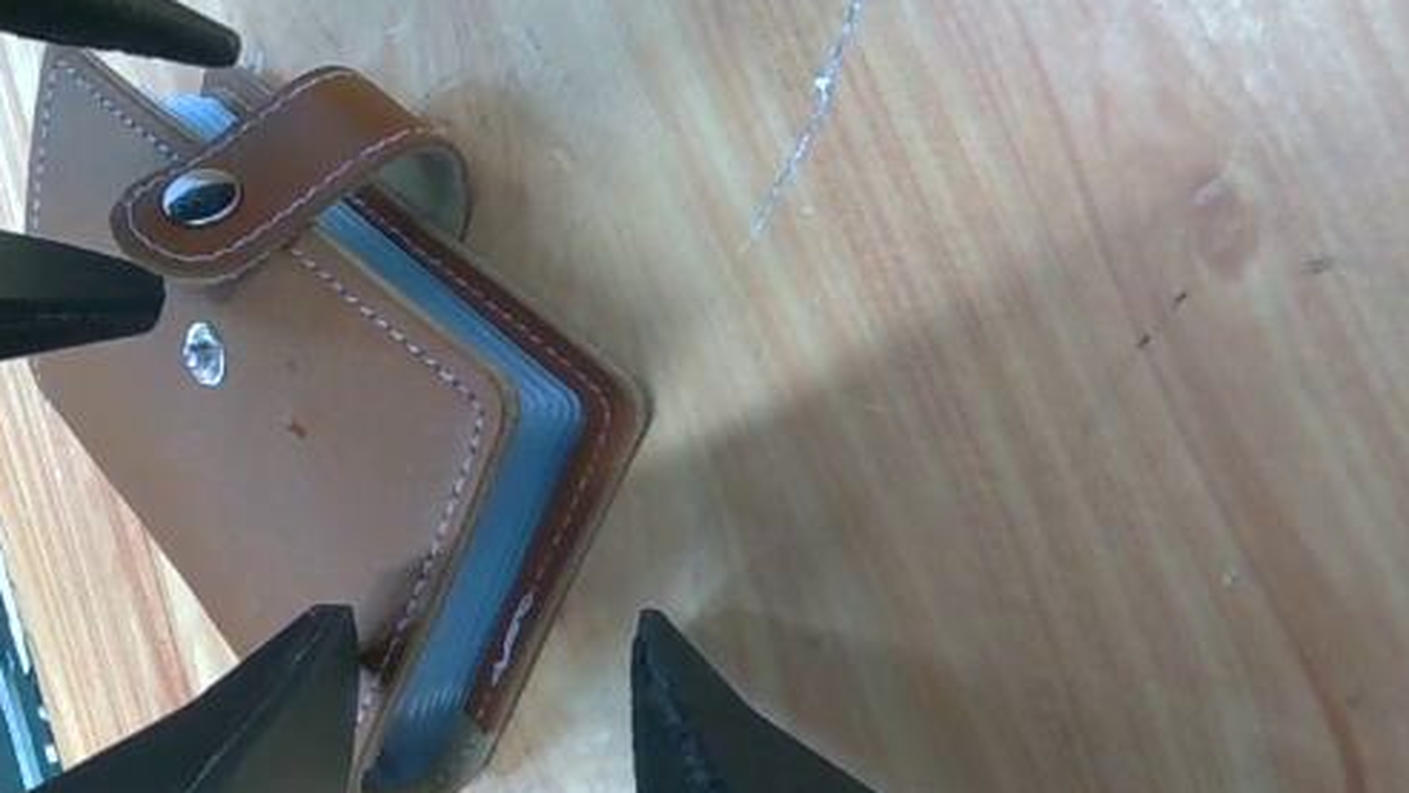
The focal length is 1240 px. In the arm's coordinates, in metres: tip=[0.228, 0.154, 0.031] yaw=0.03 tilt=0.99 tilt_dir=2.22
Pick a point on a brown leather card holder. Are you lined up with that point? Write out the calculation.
Brown leather card holder: pixel (362, 436)
Where the gripper would land if lowered straight down: (500, 631)
Gap right in the picture ≈ -0.014 m
Gap up in the picture ≈ 0.024 m
Picture right, in the arm's axes = (cos(yaw), sin(yaw)) = (cos(0.03), sin(0.03)) = (1.000, 0.030)
Picture up, in the arm's axes = (-sin(yaw), cos(yaw)) = (-0.030, 1.000)
Move = gap right · picture right + gap up · picture up = -0.014 · (1.000, 0.030) + 0.024 · (-0.030, 1.000) = (-0.015, 0.024) m
Goal = tip + move = (0.228, 0.154) + (-0.015, 0.024) = (0.213, 0.178) m
Distance to move = √((-0.015)² + 0.024²) = 0.028 m
Lined up (within 0.02 m)? 0.028 ≥ 0.02, so no
